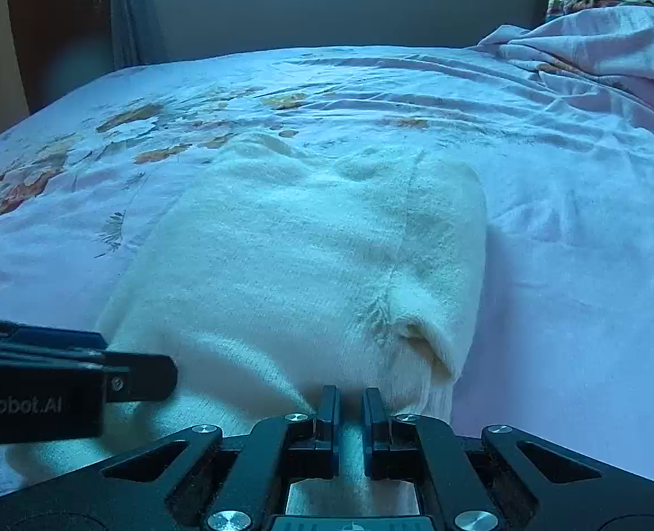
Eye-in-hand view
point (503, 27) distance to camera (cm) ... 81.4
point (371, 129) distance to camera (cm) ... 42.7
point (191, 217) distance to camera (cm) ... 24.2
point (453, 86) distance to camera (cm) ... 58.0
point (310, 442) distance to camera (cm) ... 9.0
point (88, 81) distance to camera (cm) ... 189.1
